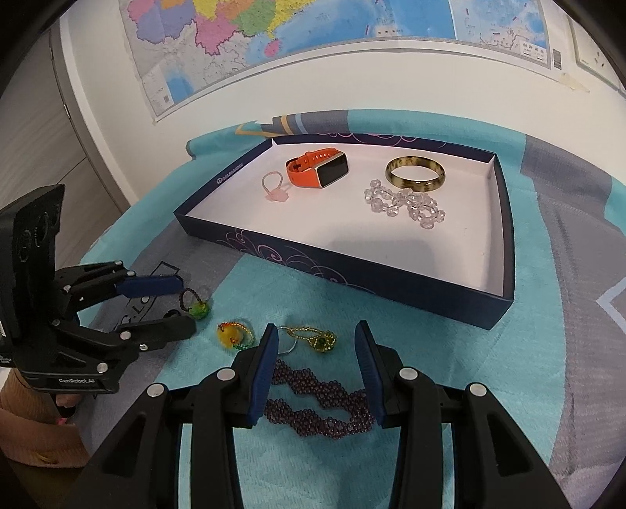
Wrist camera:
Of pixel column 467, row 373 and pixel column 423, row 385, the camera is closer to pixel column 423, row 385.
The z-distance from the camera to pixel column 220, row 325 is 14.2 centimetres.
Of pixel column 355, row 276 and pixel column 413, row 190, the lower depth value goes to pixel column 355, row 276.
The z-distance from the camera to pixel column 430, row 109 is 24.2 centimetres.
The depth of pixel column 131, row 331 is 10.9 centimetres.
